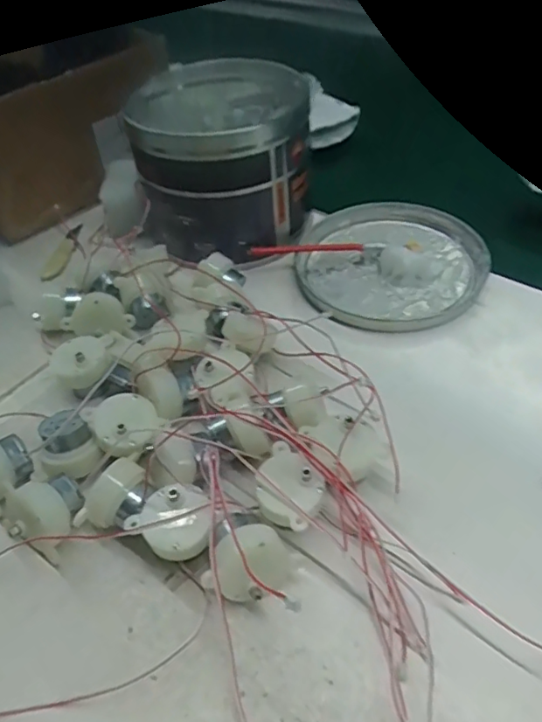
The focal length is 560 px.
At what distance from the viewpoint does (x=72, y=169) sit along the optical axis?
0.48 m

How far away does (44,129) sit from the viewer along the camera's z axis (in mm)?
436

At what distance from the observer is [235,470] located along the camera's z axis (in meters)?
0.29

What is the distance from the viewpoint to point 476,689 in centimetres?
21.8

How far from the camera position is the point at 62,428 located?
0.921 ft

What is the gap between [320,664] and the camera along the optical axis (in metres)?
0.23

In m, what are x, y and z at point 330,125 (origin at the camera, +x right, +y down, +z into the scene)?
(0.054, -0.211, 0.503)

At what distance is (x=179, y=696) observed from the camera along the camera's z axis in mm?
224

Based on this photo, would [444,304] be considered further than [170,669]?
Yes

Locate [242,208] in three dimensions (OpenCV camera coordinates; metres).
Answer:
(-0.020, -0.109, 0.401)

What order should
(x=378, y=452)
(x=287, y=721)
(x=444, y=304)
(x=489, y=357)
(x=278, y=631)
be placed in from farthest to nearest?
(x=444, y=304)
(x=489, y=357)
(x=378, y=452)
(x=278, y=631)
(x=287, y=721)

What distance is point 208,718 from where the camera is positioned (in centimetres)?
21.7

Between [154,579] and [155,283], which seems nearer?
[154,579]

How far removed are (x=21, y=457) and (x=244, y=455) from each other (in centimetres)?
11.4

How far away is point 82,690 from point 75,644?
0.02m

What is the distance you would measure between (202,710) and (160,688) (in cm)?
2.0

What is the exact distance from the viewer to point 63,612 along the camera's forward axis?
25.0cm

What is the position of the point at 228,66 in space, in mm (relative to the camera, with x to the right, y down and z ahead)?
(-30, -209, 399)

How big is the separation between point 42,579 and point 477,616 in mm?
194

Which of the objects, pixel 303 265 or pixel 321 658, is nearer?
pixel 321 658

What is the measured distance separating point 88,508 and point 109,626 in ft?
0.17

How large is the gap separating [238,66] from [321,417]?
10.66 inches

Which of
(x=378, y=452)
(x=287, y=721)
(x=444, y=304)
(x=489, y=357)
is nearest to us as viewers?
(x=287, y=721)
